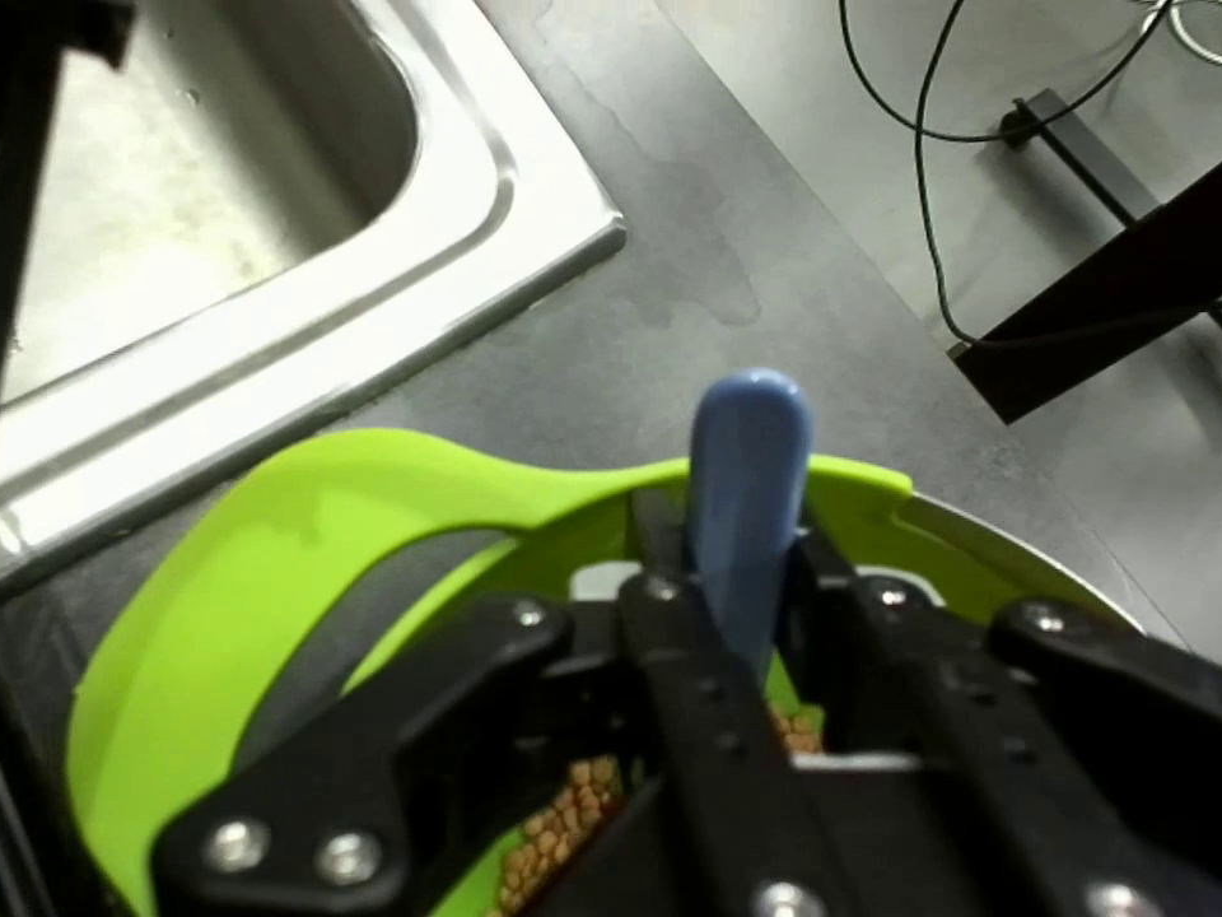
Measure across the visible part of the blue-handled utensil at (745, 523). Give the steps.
Real size ≈ 1.8 cm
Edges: (687, 514), (798, 532)
Size in the image = √((798 - 687)² + (532 - 514)²) = 112 px
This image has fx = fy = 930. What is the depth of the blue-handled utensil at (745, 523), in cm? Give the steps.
Distance from the camera = focal length · real size / size in the image = 930 · 1.8 / 112 = 14.9 cm
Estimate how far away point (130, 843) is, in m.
0.150
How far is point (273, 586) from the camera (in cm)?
17.7
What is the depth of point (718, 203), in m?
0.297
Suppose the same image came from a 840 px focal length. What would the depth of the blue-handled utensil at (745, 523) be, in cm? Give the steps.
Distance from the camera = focal length · real size / size in the image = 840 · 1.8 / 112 = 13.5 cm
